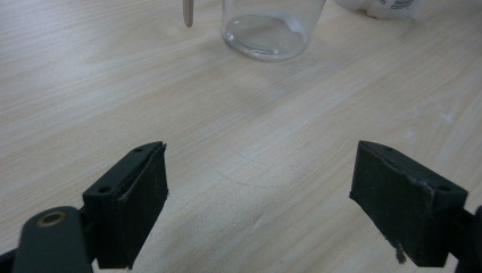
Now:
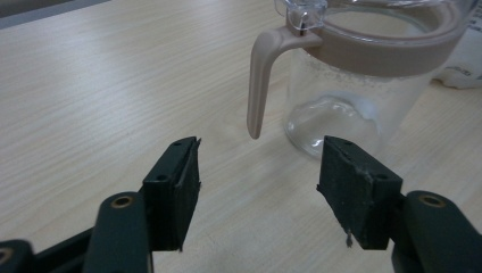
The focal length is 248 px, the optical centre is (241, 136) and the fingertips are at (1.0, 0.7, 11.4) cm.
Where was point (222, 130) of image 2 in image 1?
[165, 30]
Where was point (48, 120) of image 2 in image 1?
out of view
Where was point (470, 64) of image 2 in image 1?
out of view
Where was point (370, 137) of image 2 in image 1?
[297, 44]
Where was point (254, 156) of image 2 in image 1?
[191, 50]
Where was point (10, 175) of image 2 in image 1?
out of view
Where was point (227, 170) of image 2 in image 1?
[165, 58]
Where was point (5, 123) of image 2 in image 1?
out of view
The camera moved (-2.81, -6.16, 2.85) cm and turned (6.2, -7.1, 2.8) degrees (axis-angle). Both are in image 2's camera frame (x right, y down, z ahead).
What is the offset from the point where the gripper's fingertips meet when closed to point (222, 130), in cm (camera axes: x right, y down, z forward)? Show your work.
In image 1: (165, 30)
Lens distortion: small
Without the rotation = (165, 30) rotated by (-6.2, 7.1, -2.8) degrees = (196, 66)
Shift in y = 66 - 130 = -64 px
Pixels from centre = 66 - 136 = -70 px
Depth = (focal length · move down - pixels from centre · move ahead) / shift = (248 · (-6.16) - (-70) · 2.85) / (-64) = (-1527.68 - (-199.5)) / (-64) = -1328.18 / (-64) = 20.8 cm
Right of the camera = (x - centre x) · depth / focal length = (222 - 241) · 20.8 / 248 = -1.6 cm
Down from the camera = (y - centre y) · depth / focal length = (130 - 136) · 20.8 / 248 = -0.5 cm
From the fingertips = (right, down, depth) - fingertips = (-1.6, -0.5, 20.8) - (1.0, 0.7, 11.4) = (-2.6, -1.2, 9.4) cm
Between the fingers? no
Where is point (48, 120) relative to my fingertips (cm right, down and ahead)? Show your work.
In image 1: out of view, so can't triangulate
Depth by eye ≈ 21.6 cm
Right of the camera ≈ -17.0 cm
Down from the camera ≈ -1.5 cm
From the fingertips = (right, down, depth) - fingertips = (-17.0, -1.5, 21.6) - (1.0, 0.7, 11.4) = (-18.0, -2.2, 10.2) cm
Between the fingers? no
